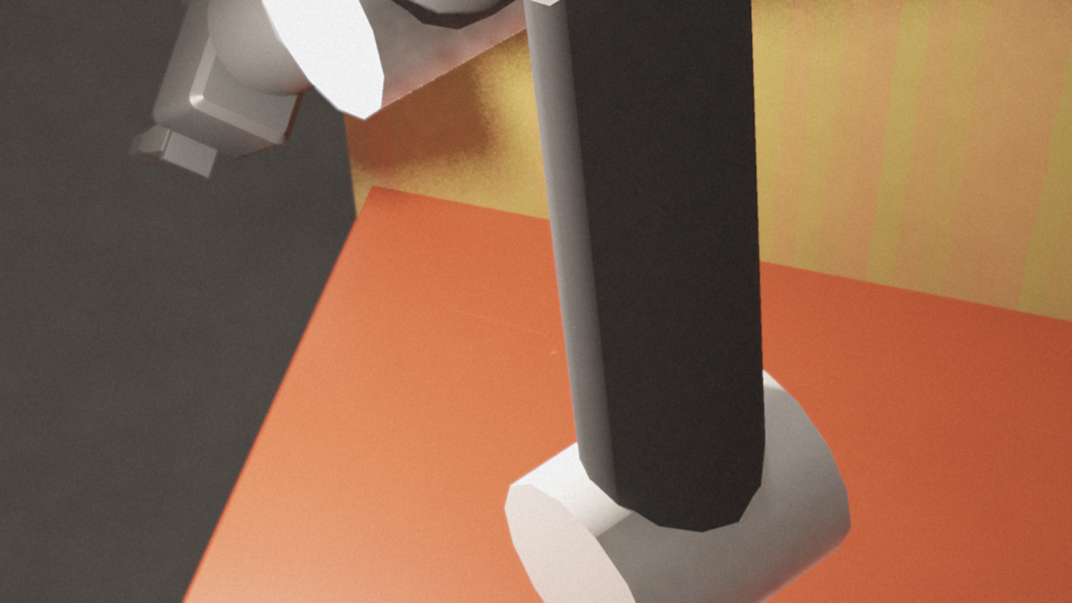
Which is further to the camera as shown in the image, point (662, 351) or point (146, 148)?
point (146, 148)

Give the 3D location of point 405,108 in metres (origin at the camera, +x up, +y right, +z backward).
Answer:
(0.096, -0.065, -1.133)

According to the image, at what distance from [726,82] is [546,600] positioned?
265 millimetres

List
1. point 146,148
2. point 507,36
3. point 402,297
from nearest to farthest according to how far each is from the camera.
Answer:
1. point 507,36
2. point 146,148
3. point 402,297

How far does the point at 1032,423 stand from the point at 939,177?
0.125m

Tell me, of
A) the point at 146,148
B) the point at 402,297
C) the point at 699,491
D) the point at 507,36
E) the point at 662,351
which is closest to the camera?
the point at 662,351

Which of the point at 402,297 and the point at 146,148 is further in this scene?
the point at 402,297

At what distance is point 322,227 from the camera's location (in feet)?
6.851

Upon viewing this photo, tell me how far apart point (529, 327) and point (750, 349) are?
15.12 inches

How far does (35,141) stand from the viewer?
217.0 centimetres

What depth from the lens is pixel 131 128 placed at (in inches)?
85.72

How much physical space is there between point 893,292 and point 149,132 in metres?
0.375

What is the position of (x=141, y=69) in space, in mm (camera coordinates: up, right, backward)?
(228, -388, -2229)

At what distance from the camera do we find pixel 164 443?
193.3 cm

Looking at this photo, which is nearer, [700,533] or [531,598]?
[700,533]

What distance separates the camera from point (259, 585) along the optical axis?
3.369ft

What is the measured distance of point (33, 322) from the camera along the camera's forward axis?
79.68 inches

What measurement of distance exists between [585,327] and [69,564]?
1.214m

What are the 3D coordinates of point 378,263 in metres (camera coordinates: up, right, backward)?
(0.019, -0.080, -1.150)

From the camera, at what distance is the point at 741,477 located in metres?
0.779

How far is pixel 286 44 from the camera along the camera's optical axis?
847 millimetres

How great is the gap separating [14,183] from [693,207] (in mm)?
1554

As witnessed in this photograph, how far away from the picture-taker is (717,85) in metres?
0.651
